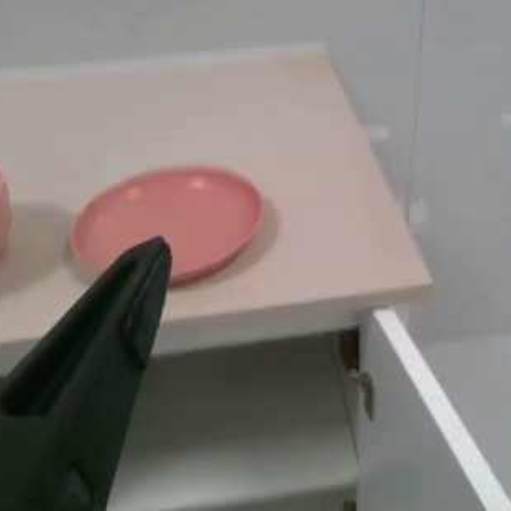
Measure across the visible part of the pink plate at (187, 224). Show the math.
Physical size: about 16.5 cm
Edges: (74, 224), (258, 224)
Size in the image = 258 - 74 = 184 px
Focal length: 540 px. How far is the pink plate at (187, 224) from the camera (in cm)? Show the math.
Depth = focal length * physical size / size in the image = 540 * 16.5 / 184 = 48.4 cm
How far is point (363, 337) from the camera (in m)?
0.46
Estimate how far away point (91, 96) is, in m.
0.73
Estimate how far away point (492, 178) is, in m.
1.11
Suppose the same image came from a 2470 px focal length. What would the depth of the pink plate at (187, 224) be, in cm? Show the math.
Depth = focal length * physical size / size in the image = 2470 * 16.5 / 184 = 221.5 cm
